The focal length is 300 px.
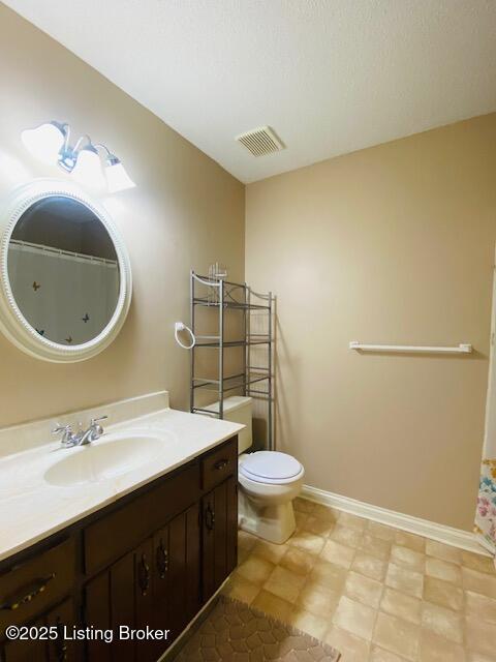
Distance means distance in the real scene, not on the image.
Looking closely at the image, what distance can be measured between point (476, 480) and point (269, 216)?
2.19 metres

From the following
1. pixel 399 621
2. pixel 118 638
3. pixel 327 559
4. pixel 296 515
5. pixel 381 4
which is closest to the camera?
pixel 118 638

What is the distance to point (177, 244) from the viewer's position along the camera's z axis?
1820 millimetres

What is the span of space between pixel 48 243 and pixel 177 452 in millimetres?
981

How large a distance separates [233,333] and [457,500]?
1.76m

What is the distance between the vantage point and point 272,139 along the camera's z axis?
1866 millimetres

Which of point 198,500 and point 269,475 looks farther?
point 269,475

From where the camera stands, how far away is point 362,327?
2.02 metres

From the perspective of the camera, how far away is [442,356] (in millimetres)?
1776

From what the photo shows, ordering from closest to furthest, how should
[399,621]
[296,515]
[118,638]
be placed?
[118,638], [399,621], [296,515]

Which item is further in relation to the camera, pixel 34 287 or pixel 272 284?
pixel 272 284

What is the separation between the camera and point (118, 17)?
116 centimetres

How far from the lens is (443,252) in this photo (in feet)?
5.80

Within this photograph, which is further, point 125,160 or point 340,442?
point 340,442

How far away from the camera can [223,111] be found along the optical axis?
164cm

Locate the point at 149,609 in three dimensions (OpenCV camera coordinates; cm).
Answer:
(-33, 93, 100)

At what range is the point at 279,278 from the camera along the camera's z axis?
7.66 feet

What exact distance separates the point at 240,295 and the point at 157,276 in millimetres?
857

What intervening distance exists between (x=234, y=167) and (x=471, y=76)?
4.59 ft

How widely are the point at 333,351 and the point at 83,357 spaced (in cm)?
155

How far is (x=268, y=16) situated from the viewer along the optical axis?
3.79ft

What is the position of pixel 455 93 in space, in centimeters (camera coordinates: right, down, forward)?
(104, -120, 152)

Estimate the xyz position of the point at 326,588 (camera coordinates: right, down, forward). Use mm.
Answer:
(385, 1268, 1487)
